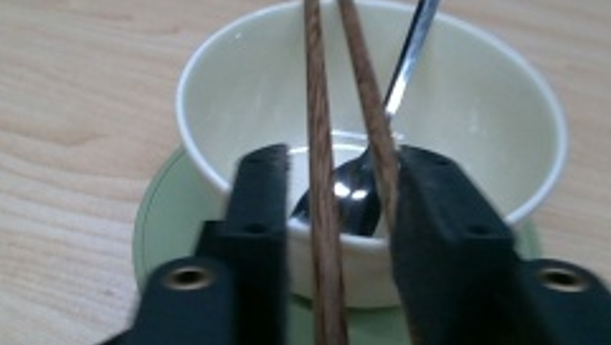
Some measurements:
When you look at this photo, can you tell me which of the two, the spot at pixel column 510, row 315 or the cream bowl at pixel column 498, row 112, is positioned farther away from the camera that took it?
the cream bowl at pixel column 498, row 112
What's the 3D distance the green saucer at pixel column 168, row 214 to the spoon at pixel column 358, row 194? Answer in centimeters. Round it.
about 8 centimeters
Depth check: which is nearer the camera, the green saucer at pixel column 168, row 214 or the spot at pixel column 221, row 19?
the green saucer at pixel column 168, row 214
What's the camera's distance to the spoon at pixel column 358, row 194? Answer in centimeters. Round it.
about 19 centimeters
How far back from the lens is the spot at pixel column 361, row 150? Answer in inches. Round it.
about 9 inches
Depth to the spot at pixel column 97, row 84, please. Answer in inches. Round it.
about 11 inches
